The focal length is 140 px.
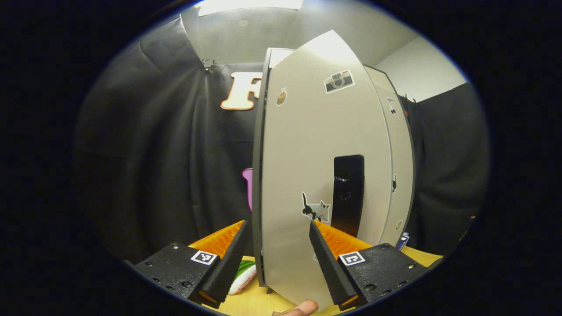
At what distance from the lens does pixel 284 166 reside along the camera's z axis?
0.25 m

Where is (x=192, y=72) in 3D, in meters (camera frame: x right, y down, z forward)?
(-0.494, -0.565, 0.516)

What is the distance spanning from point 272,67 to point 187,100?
1.627 feet

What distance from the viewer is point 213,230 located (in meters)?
0.59

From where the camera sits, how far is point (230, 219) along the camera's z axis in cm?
62.9

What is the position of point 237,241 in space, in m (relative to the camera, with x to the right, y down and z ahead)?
(-0.035, 0.074, 0.092)

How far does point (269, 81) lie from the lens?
0.33 metres

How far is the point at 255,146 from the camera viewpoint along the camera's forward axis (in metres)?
0.30

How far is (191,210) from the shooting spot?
1.720 feet

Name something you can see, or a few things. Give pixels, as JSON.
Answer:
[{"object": "black handle", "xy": [348, 193]}]

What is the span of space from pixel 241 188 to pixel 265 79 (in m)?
0.54

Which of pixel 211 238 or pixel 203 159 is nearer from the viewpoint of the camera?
pixel 211 238

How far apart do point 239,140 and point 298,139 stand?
48.0cm

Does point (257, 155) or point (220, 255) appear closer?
point (220, 255)

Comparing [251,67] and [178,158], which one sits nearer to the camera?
[178,158]

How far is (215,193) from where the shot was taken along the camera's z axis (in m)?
0.62

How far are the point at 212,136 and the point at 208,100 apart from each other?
10.09 inches

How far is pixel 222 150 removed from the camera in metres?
0.64
